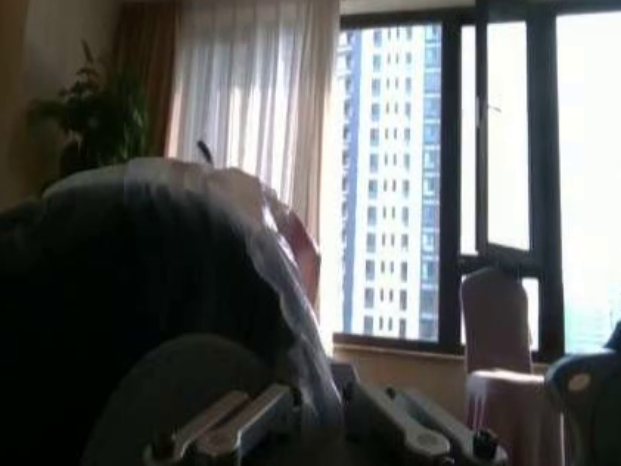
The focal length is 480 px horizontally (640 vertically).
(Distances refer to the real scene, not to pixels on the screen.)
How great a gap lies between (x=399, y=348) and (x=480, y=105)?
1259 millimetres

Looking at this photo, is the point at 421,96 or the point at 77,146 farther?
the point at 421,96

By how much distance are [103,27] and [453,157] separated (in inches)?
101.80

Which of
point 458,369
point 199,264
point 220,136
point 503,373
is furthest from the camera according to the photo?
point 220,136

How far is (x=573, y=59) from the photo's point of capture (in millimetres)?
3303

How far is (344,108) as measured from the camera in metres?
3.48

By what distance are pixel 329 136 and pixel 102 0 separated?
5.963 feet

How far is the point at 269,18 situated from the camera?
3495 mm

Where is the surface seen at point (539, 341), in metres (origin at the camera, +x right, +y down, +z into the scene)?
(1.401, 0.501, 3.046)

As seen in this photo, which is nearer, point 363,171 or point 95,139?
point 95,139

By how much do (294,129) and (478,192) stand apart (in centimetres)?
124.1

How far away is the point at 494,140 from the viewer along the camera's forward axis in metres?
3.13

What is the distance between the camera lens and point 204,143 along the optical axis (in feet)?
10.20

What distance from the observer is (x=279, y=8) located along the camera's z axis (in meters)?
3.48

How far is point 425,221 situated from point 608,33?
1530mm

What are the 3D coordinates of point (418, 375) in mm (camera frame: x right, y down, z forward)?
(645, 647, 2959)

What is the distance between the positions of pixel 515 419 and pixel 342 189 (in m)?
1.55

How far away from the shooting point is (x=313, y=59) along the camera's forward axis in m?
3.36

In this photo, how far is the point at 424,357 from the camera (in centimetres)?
299.6

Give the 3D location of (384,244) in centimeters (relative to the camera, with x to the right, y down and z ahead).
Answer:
(49.4, 5.7, 330.7)

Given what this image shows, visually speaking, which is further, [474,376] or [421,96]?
[421,96]

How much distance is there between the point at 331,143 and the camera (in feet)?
10.71

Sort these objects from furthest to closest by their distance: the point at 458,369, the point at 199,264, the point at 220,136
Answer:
the point at 220,136, the point at 458,369, the point at 199,264
